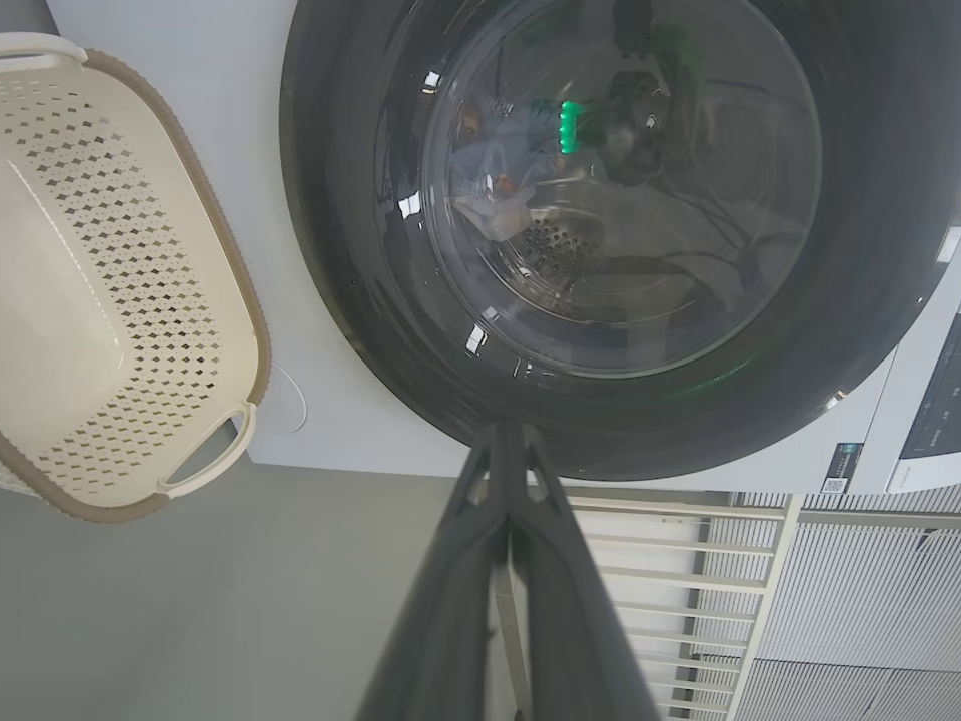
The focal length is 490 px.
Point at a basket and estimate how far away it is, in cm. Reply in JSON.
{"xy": [74, 338], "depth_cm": 40.8}
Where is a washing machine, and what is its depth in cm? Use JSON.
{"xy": [684, 228], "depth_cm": 36.7}
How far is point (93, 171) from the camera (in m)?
0.368
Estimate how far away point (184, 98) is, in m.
0.372
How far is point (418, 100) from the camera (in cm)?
34.1
